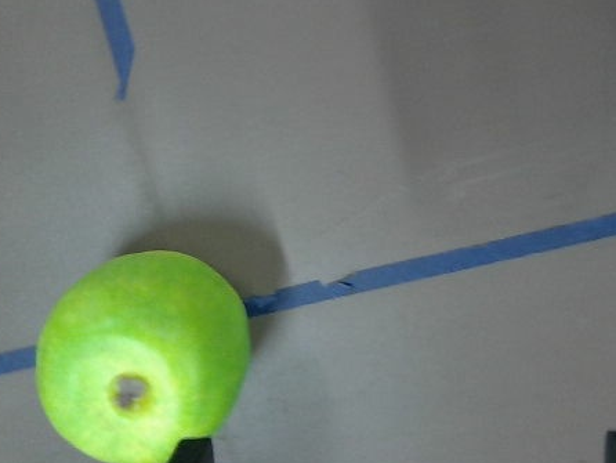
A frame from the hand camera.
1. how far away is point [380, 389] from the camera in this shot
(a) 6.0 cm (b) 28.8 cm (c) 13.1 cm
(b) 28.8 cm
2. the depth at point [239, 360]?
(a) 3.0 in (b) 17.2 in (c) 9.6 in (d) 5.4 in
(c) 9.6 in
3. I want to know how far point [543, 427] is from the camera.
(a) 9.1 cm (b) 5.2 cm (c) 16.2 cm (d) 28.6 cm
(d) 28.6 cm
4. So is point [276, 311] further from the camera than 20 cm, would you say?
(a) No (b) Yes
(b) Yes
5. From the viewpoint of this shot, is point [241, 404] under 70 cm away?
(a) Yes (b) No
(a) Yes
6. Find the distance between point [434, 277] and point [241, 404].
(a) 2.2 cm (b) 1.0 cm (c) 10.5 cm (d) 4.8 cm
(c) 10.5 cm
